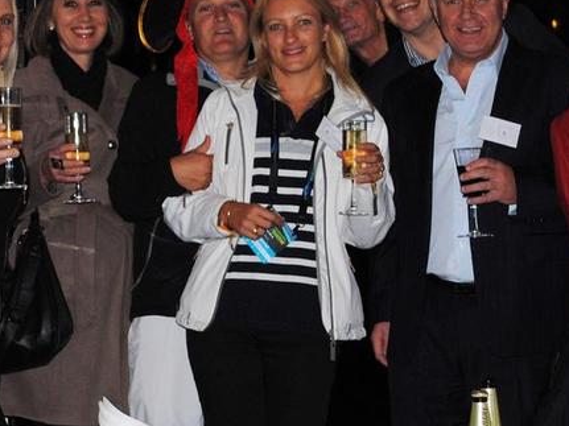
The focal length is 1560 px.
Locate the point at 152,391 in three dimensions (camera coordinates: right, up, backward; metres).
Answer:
(-0.37, -0.51, -4.42)

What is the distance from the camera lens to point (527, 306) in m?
3.99

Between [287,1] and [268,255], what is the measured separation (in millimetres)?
665

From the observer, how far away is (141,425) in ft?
9.08

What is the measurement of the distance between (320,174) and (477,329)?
568mm

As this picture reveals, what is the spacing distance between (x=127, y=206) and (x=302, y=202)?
522 mm

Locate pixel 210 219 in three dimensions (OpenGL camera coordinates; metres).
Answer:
(-0.19, -0.02, -3.96)

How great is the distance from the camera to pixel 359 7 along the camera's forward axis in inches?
206

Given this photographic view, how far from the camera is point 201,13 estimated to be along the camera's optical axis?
4.37 metres

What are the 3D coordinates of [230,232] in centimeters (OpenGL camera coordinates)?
(-14, -5, -392)

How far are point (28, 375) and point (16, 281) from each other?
34 cm

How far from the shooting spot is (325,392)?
3.94 meters

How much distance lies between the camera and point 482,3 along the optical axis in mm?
4127

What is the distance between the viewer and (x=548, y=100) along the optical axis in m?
4.09

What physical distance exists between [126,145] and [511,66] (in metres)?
1.08

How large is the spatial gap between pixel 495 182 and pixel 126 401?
1.36 meters

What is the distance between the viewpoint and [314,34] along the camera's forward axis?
407 centimetres

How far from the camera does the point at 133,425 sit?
2.73 m
